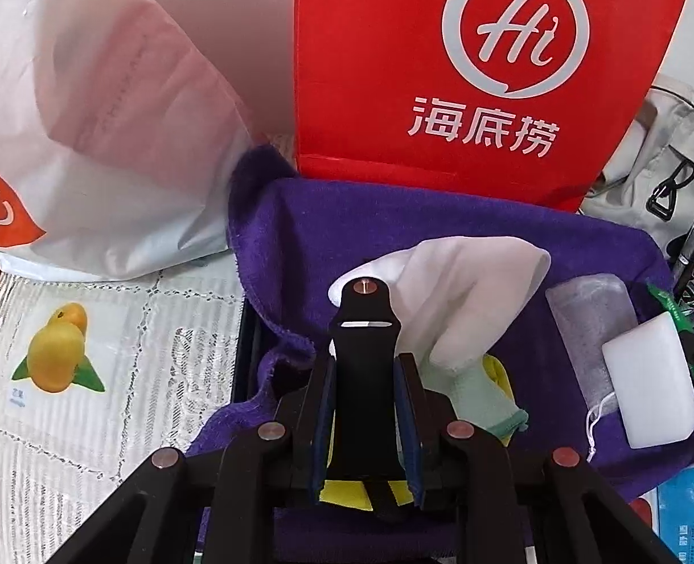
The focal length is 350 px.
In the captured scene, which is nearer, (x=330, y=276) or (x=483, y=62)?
(x=483, y=62)

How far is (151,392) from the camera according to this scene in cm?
17.1

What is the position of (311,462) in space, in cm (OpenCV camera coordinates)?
(-0.8, 4.0, 7.0)

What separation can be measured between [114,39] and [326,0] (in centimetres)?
9.7

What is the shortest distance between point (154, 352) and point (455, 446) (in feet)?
0.588

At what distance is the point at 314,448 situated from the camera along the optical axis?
0.074 meters

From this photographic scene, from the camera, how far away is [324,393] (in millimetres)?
94

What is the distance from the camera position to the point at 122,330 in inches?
7.33

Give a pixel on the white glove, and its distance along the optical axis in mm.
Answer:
(460,295), 142 mm

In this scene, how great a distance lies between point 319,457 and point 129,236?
159mm

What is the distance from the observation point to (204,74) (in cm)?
15.1

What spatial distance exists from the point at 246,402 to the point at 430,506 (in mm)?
88

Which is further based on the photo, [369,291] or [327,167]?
[327,167]

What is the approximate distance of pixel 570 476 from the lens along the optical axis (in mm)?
55

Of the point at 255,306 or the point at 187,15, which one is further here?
the point at 187,15

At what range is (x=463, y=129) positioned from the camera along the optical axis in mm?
183

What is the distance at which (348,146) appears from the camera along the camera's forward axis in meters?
0.202

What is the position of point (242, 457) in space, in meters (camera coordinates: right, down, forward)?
(-0.023, 0.038, 0.068)

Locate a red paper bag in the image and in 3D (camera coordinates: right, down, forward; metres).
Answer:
[460, 22], at (0.054, -0.126, 0.128)

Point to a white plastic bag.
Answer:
(62, 107)
